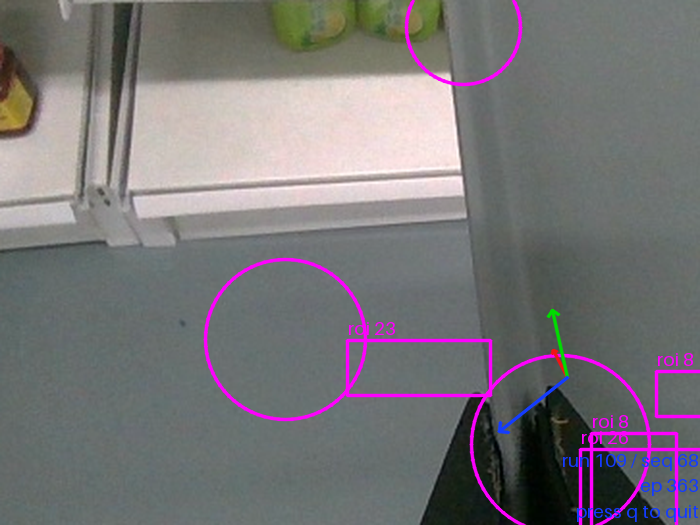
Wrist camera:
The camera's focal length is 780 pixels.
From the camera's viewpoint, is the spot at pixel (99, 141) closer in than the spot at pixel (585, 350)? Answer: No.
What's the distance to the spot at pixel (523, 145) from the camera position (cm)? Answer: 12.2 cm.
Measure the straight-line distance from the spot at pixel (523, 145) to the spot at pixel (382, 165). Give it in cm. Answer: 77.5 cm.
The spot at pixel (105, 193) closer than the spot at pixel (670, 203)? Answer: No.
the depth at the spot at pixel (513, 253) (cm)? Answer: 11.3 cm.
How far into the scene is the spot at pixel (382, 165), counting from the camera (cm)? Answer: 89.2 cm.
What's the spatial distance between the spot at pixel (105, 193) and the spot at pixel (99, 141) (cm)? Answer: 6.2 cm.
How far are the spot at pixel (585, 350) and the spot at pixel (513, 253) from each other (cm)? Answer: 1.8 cm.
